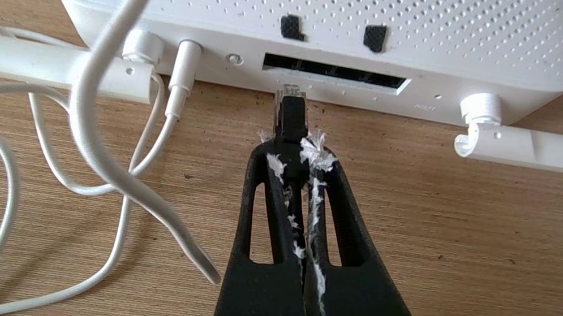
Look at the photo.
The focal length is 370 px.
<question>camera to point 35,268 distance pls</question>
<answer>0.125m</answer>
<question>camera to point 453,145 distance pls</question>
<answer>0.170m</answer>
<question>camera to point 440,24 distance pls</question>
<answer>0.144m</answer>
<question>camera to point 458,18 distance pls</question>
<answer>0.147m</answer>
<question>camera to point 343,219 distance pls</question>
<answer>0.096m</answer>
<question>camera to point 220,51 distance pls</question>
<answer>0.141m</answer>
